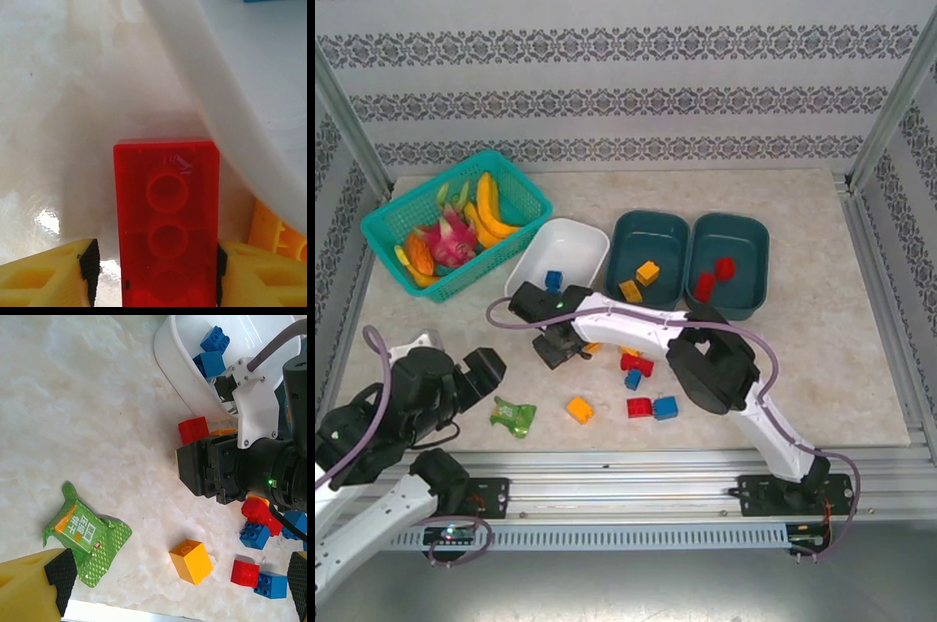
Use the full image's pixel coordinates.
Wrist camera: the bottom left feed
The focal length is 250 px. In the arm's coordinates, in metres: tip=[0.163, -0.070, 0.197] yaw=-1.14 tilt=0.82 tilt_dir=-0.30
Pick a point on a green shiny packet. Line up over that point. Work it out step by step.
Green shiny packet: at (85, 532)
Spot straight below the gripper: (74, 524)
Offset right in the image: about 0.010 m
Offset up in the image: about -0.008 m
Image right, in the arm's axes = (cos(yaw), sin(yaw)) = (cos(-1.14), sin(-1.14)) = (0.418, -0.909)
Image up, in the arm's axes = (-sin(yaw), cos(yaw)) = (0.909, 0.418)
Move = offset right * image right + offset up * image up = 0.010 * (0.418, -0.909) + (-0.008) * (0.909, 0.418) = (-0.003, -0.012) m
Goal = tip + move = (0.163, -0.070) + (-0.003, -0.012) = (0.160, -0.082) m
Distance to move = sqrt((-0.003)^2 + (-0.012)^2) = 0.012 m
Lined up before the move (within 0.02 m)? 0.012 < 0.02, so yes
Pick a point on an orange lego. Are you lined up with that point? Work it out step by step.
Orange lego: at (190, 561)
Spot straight below the gripper: (74, 524)
Offset right in the image: about 0.125 m
Offset up in the image: about -0.046 m
Image right, in the arm's axes = (cos(yaw), sin(yaw)) = (cos(-1.14), sin(-1.14)) = (0.418, -0.909)
Image up, in the arm's axes = (-sin(yaw), cos(yaw)) = (0.909, 0.418)
Move = offset right * image right + offset up * image up = 0.125 * (0.418, -0.909) + (-0.046) * (0.909, 0.418) = (0.010, -0.133) m
Goal = tip + move = (0.163, -0.070) + (0.010, -0.133) = (0.173, -0.203) m
Distance to move = sqrt(0.010^2 + (-0.133)^2) = 0.133 m
Lined up (within 0.02 m)? 0.133 >= 0.02, so no
